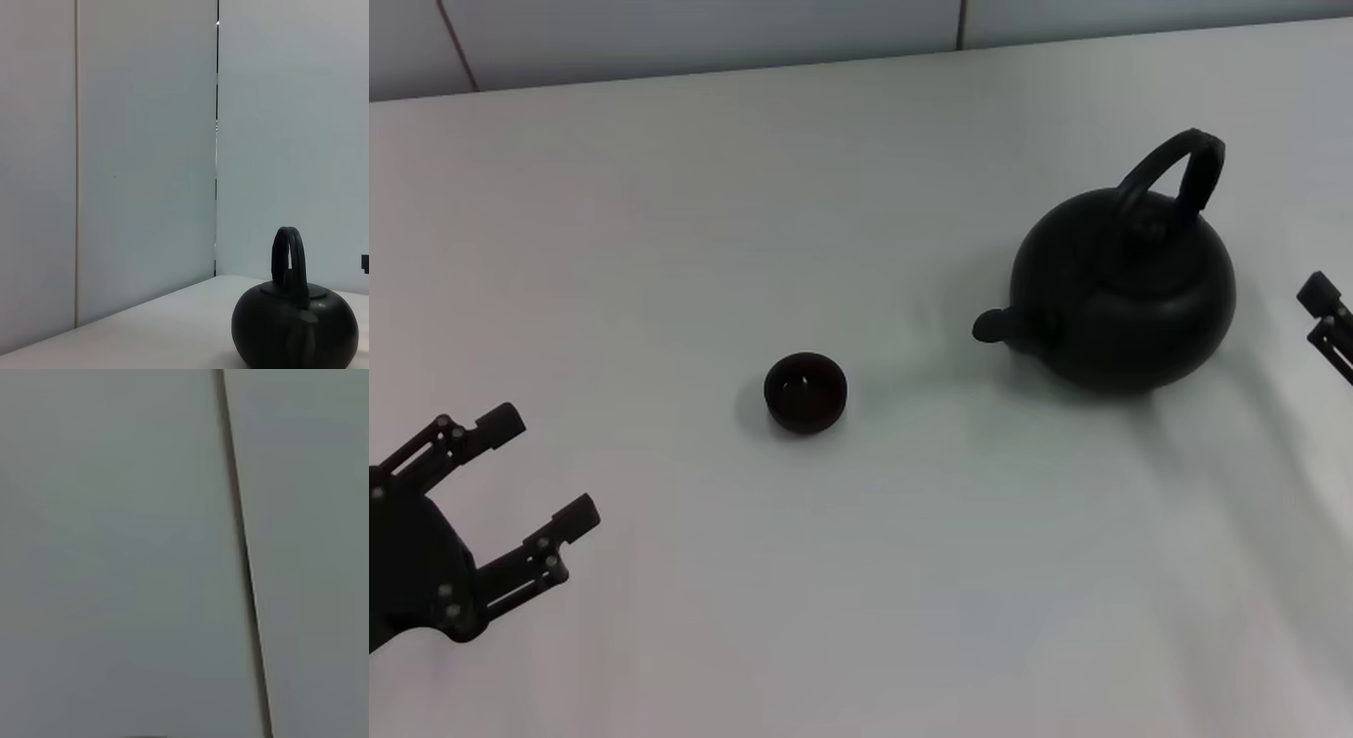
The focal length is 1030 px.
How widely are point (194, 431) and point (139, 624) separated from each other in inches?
4.36

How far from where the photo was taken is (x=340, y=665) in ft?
1.75

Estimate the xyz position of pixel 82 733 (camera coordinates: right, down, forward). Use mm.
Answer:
(-57, 102, 590)

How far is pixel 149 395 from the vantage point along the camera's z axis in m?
0.56

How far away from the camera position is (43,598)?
59.4 centimetres

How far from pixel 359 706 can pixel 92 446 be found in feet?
0.67

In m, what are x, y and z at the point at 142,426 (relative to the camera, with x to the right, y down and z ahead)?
(-0.023, -0.070, 0.566)

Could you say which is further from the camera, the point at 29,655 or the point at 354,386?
the point at 29,655

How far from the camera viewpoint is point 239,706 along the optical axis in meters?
0.56

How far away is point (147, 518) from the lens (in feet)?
1.86

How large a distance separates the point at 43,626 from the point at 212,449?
142 mm

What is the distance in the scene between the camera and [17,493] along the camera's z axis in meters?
0.60

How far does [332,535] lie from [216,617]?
0.258 ft

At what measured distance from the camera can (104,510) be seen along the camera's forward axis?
1.893ft

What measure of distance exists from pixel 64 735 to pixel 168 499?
0.487 ft

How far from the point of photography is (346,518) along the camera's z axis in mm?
529

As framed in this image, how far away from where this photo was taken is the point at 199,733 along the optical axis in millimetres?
565

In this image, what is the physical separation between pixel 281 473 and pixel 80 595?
5.29 inches

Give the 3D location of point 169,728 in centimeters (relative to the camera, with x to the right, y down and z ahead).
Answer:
(-0.8, 9.6, 57.1)
